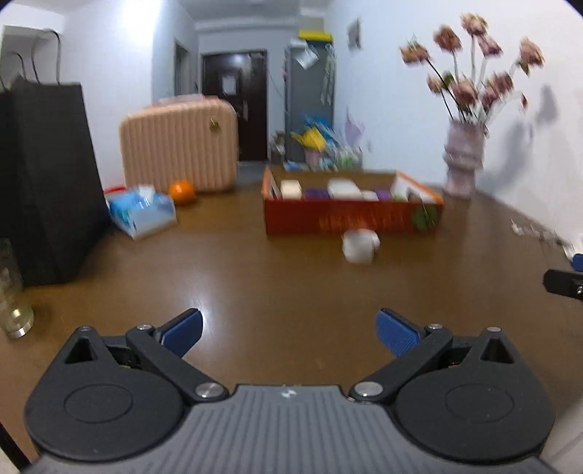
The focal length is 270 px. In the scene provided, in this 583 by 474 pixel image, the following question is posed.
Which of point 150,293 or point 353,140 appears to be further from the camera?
point 353,140

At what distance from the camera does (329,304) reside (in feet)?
1.004

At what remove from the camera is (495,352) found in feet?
0.227

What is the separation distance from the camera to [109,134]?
7.654ft

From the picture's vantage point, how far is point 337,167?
7.223ft

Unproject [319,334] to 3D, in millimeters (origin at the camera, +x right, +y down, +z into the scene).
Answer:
(29, 93, 264)

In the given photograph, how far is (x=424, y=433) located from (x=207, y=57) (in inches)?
207.65

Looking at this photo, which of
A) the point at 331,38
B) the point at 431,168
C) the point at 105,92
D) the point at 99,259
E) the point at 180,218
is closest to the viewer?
the point at 99,259

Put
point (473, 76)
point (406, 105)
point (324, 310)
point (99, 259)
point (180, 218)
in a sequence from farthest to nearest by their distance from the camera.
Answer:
point (406, 105), point (473, 76), point (180, 218), point (99, 259), point (324, 310)

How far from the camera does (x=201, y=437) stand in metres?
0.040

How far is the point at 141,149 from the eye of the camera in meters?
0.581

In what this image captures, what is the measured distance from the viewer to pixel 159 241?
1.458ft

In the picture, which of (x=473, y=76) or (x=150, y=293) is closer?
(x=150, y=293)

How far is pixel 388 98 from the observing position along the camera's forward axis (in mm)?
1585

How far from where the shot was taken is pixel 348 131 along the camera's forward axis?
2.479 metres

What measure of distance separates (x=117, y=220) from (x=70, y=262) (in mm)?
161

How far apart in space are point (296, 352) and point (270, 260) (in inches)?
6.73

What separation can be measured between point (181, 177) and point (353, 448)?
0.692m

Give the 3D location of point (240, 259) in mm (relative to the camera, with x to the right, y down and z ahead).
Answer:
(-72, 25, 394)

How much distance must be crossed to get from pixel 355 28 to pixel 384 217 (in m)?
2.381

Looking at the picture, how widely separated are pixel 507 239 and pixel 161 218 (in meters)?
0.731

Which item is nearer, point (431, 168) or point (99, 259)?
point (99, 259)

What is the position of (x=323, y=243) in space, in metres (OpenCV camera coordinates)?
(0.054, 0.000, 0.438)
